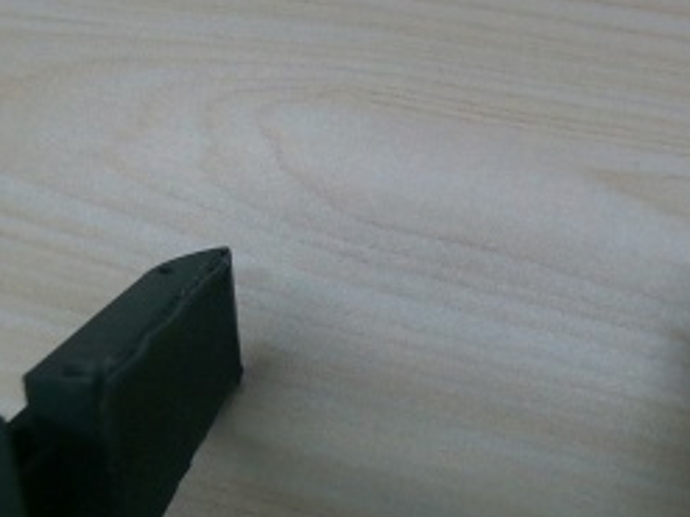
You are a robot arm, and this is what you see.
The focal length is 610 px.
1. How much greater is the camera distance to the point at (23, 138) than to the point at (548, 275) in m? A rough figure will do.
Around 0.03 meters
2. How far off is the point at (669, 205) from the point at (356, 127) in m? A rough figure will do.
Around 0.07 meters
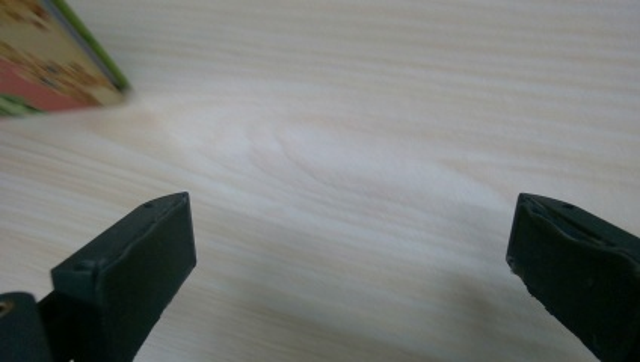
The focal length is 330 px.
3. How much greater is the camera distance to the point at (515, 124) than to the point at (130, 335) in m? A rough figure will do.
Around 0.08 meters
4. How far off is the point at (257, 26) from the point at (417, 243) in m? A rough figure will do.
Around 0.14 meters
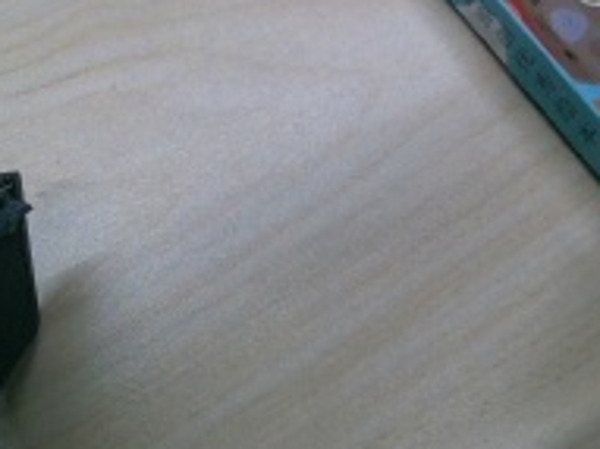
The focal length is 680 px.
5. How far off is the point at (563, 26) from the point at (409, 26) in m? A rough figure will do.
Around 0.03 meters
